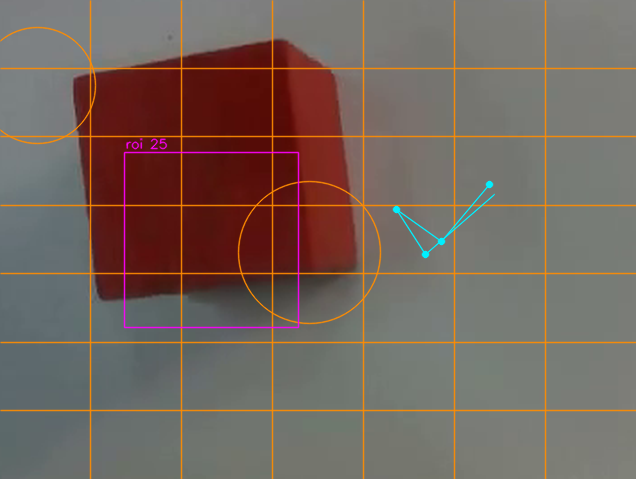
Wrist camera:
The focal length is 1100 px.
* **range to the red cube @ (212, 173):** 0.231 m.
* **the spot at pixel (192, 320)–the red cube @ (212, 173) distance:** 0.063 m.
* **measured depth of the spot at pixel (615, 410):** 0.261 m.
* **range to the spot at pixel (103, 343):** 0.289 m.
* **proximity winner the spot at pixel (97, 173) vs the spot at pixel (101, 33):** The spot at pixel (97, 173).
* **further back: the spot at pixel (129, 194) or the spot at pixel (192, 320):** The spot at pixel (192, 320).
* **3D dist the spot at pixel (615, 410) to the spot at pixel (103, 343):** 0.130 m.
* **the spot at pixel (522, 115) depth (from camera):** 0.263 m.
